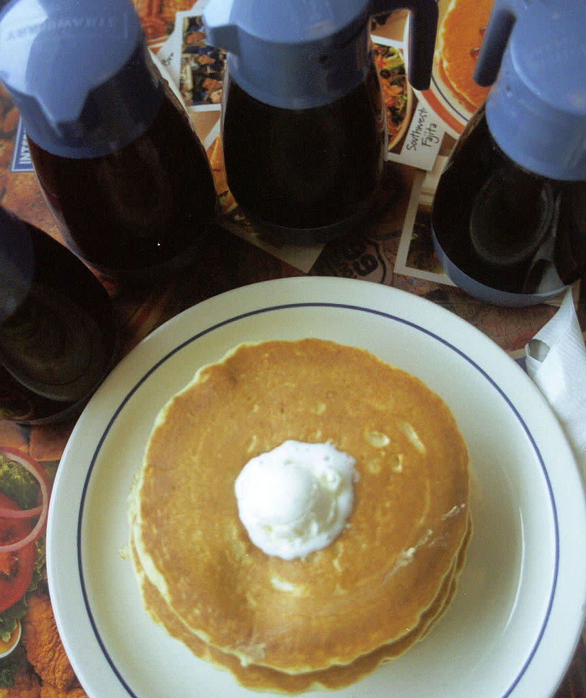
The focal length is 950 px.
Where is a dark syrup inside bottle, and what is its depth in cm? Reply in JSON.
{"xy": [134, 196], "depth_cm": 41.6}
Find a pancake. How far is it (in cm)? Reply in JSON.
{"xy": [333, 576], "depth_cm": 39.2}
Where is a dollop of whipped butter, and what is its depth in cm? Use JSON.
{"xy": [295, 497], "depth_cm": 38.3}
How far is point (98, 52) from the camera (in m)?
0.363
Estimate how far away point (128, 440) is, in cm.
44.9
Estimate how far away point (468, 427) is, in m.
0.445
